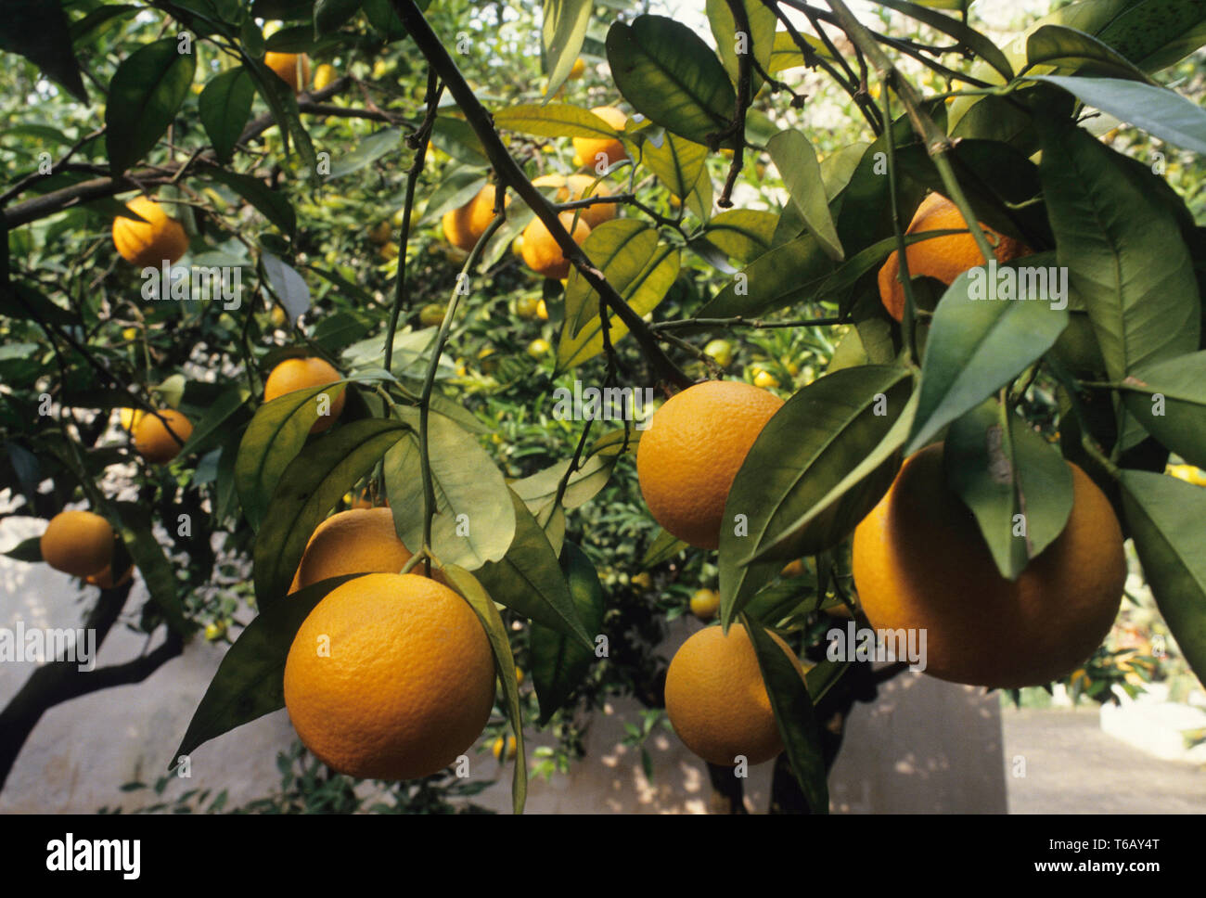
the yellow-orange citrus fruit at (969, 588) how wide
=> 3.3 in or so.
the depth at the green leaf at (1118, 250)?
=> 10.7 in or so.
